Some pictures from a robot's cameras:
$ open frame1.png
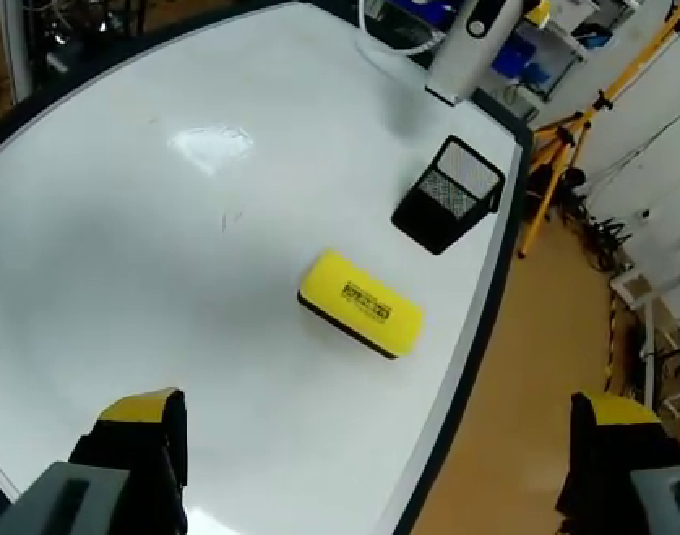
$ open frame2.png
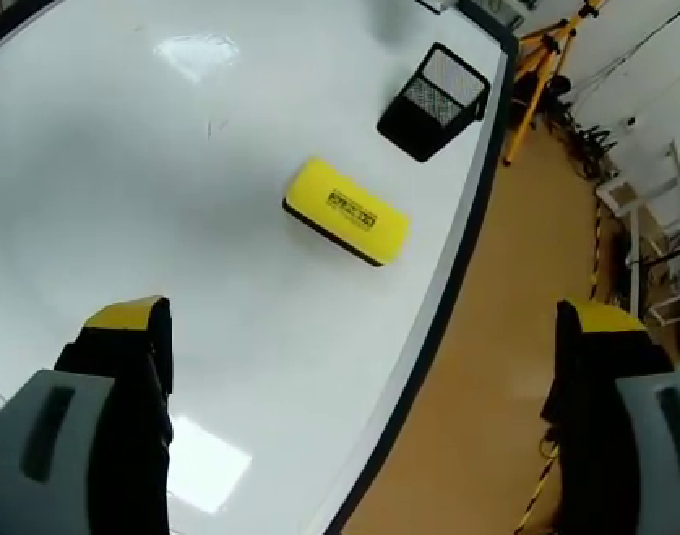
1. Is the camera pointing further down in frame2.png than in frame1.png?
yes
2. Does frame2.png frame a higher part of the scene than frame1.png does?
no
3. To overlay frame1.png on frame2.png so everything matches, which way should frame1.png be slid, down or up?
up
